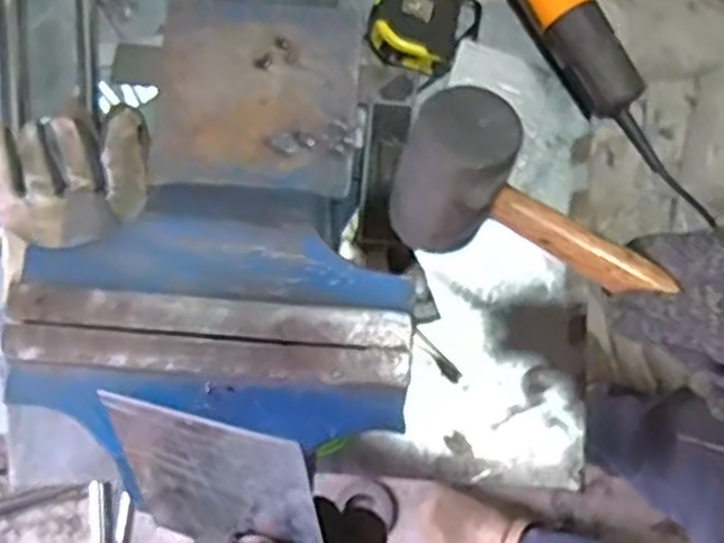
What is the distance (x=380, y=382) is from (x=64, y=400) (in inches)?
7.84

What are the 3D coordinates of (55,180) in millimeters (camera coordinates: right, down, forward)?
(-271, -80, 724)

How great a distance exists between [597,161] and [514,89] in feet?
1.875

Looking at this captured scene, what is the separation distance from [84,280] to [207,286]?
7.7 cm

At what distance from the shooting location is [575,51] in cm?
77.0

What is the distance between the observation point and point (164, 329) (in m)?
0.507

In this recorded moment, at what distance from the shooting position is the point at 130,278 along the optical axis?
1.704ft

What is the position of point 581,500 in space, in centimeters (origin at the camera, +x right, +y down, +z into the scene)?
(33.8, 35.3, 126.7)

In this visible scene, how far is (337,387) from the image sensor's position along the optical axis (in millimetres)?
509

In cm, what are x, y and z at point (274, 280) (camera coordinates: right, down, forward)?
(-5.6, 0.6, 52.5)

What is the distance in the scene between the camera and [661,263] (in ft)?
1.514

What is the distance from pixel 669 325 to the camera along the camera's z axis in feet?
1.435

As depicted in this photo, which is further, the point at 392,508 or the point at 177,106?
the point at 392,508

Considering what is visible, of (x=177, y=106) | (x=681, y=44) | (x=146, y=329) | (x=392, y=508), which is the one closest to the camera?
(x=146, y=329)

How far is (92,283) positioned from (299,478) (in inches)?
8.98

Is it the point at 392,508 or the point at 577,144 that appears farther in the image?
the point at 392,508

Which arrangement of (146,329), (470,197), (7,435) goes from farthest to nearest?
(7,435) → (146,329) → (470,197)

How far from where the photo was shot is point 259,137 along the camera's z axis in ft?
2.006

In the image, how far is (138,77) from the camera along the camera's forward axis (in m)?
0.797

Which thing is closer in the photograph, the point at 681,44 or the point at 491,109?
the point at 491,109

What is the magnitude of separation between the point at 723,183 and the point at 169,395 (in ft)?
3.604

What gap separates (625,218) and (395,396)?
92.7 cm

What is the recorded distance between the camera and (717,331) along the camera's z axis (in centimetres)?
42.1
